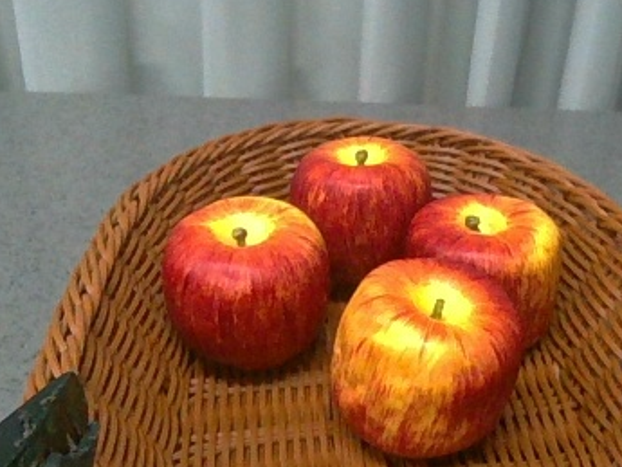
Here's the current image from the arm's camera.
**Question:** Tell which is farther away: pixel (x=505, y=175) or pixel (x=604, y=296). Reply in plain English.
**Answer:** It would be pixel (x=505, y=175).

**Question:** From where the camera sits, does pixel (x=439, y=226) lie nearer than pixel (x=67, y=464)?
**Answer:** No

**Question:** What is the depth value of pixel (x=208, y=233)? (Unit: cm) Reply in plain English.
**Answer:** It's about 29.2 centimetres away.

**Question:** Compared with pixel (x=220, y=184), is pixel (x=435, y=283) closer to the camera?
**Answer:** Yes

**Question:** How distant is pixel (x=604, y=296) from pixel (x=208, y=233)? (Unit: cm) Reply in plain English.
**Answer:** It comes to 17.3 centimetres.

